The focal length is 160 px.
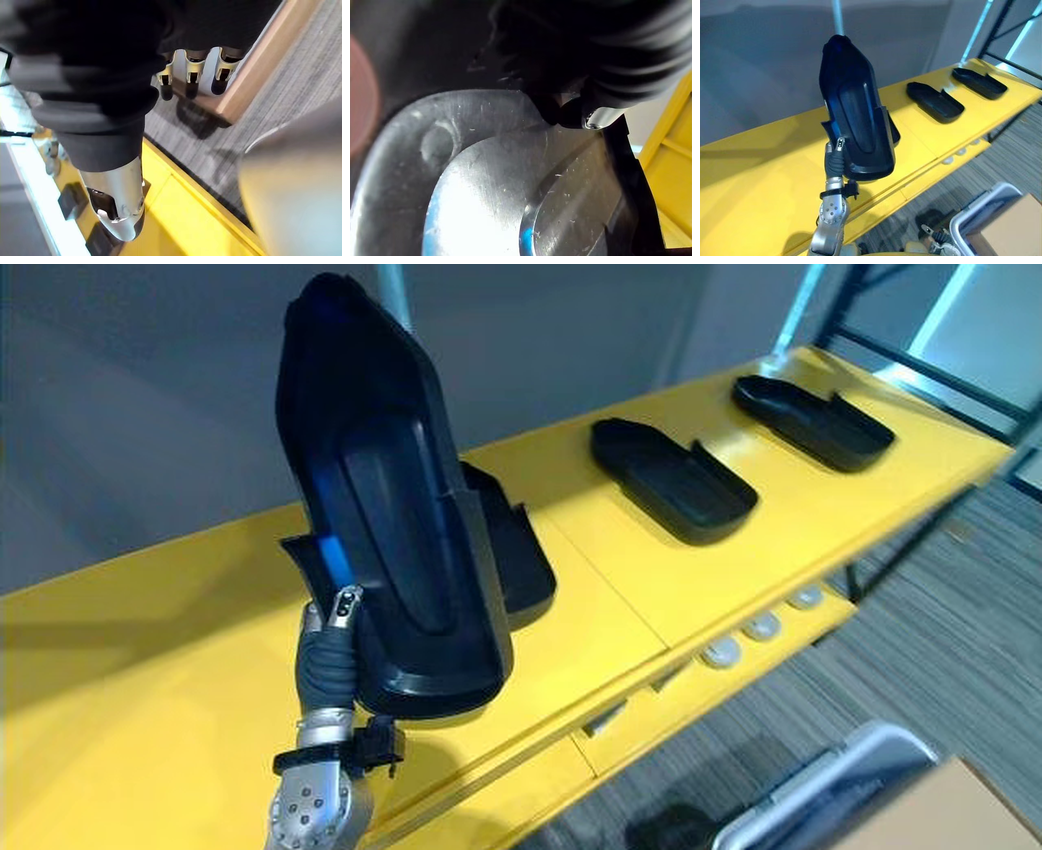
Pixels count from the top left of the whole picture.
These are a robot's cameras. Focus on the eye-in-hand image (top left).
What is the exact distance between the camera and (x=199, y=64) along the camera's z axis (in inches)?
5.51

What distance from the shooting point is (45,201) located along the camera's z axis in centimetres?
100.3

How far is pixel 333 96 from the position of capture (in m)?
0.459

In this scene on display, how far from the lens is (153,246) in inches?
18.14

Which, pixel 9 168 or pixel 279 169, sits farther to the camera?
pixel 9 168

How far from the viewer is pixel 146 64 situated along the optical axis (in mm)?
53

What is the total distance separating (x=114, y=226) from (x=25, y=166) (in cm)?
144.6

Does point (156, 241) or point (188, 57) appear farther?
point (156, 241)

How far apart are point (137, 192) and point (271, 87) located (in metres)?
0.623

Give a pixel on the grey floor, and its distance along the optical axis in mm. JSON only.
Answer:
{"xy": [299, 106], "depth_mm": 499}

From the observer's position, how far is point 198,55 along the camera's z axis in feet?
0.398

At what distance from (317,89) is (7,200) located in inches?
59.80

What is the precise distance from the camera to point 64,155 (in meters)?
0.721

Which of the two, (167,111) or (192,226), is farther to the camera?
(167,111)

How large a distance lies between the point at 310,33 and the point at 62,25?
72.8 centimetres

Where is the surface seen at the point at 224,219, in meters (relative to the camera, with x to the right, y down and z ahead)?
(0.136, 0.205, 0.384)

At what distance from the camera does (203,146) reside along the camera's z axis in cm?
64.8

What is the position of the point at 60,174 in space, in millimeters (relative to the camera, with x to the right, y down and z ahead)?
(-495, 192, 749)
